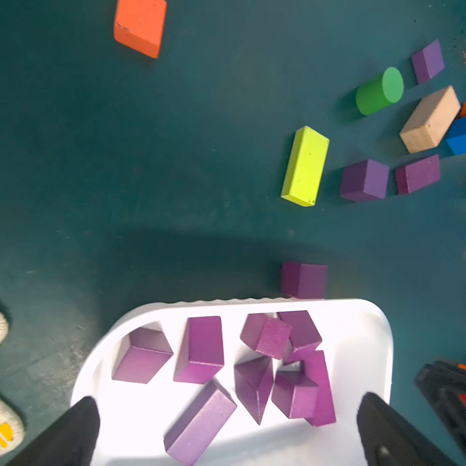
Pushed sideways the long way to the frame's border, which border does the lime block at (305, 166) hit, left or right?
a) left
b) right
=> a
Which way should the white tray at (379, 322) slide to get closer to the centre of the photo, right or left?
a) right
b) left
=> b
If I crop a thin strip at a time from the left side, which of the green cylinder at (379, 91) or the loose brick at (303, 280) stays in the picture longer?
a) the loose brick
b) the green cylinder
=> b
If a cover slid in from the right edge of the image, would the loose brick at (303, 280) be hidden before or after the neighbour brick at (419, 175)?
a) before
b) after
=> b
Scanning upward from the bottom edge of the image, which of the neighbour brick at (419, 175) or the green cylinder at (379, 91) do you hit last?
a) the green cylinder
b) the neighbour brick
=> a
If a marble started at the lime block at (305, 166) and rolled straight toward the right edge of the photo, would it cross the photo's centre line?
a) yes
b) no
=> b
